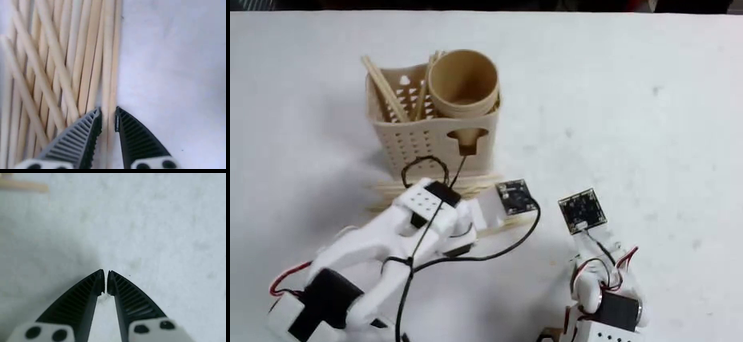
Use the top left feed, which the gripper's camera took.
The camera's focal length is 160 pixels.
Query: Roughly how far is the spot at pixel (130, 81) from the chopstick located at (109, 70) in the actual scene? Answer in a sentence.
Result: The direct distance between the spot at pixel (130, 81) and the chopstick located at (109, 70) works out to 1.8 cm.
Query: Estimate, in the real 3D scene, the distance from the spot at pixel (134, 14) to the spot at pixel (135, 42). Answer in a sentence.
Result: In the real scene, the spot at pixel (134, 14) and the spot at pixel (135, 42) are separated by 1.7 cm, point to point.
Query: Depth estimate for the chopstick located at (109, 70), please. Answer in a sentence.
Result: In camera coordinates, the chopstick located at (109, 70) has a depth of 11.4 cm.
Query: Tell me the distance from the viewpoint to the spot at pixel (135, 42). Answer in a sentence.
Result: In this image, the depth of the spot at pixel (135, 42) is roughly 10.7 cm.
Query: Please tell me the depth of the spot at pixel (129, 108) as seen from the camera. Answer in a sentence.
Result: Relative to the camera, the spot at pixel (129, 108) sits at a depth of 12.4 cm.
Query: For the log: distance between the spot at pixel (202, 86) and the spot at pixel (129, 108)? Answer in a sentence.
Result: Taking depth into account, the spot at pixel (202, 86) and the spot at pixel (129, 108) are 5.5 cm apart.
